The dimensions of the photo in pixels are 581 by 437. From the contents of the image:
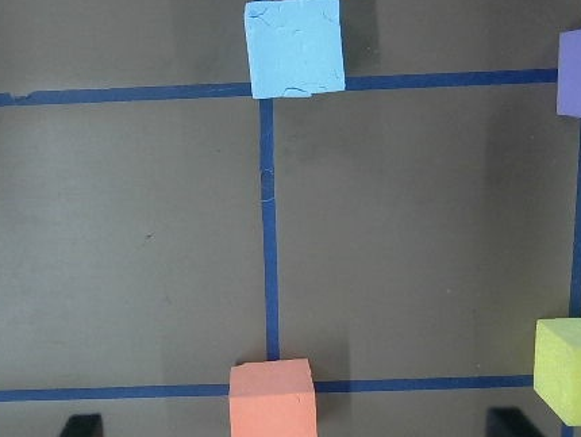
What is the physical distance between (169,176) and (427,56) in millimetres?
211

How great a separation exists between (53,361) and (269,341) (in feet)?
0.577

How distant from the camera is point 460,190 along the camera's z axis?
0.486m

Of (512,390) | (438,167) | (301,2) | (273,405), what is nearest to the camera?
(301,2)

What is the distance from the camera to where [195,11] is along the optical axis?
0.448m

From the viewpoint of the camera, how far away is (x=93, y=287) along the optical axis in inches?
19.24

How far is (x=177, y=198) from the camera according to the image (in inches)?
18.77

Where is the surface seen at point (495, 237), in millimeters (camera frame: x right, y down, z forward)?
(156, 14, 495)

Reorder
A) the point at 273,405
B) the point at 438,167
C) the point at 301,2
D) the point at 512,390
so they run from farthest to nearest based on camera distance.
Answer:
the point at 512,390 → the point at 438,167 → the point at 273,405 → the point at 301,2

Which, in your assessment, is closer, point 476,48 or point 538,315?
point 476,48

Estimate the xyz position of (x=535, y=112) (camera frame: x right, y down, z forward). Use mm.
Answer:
(180, -78, 476)

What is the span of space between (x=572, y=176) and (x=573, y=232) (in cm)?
4.3

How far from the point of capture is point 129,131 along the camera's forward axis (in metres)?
0.464

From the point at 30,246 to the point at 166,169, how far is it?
12.4cm

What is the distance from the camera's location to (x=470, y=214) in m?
0.490

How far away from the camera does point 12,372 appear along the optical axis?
0.501m

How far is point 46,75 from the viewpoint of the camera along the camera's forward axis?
1.484 ft

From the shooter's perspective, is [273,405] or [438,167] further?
[438,167]

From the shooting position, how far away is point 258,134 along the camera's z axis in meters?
0.470

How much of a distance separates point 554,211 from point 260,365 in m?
0.255

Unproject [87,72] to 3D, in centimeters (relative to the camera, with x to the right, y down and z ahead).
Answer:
(-15.1, -10.8, 45.3)

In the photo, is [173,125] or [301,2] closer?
[301,2]

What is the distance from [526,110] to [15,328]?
42.9 cm
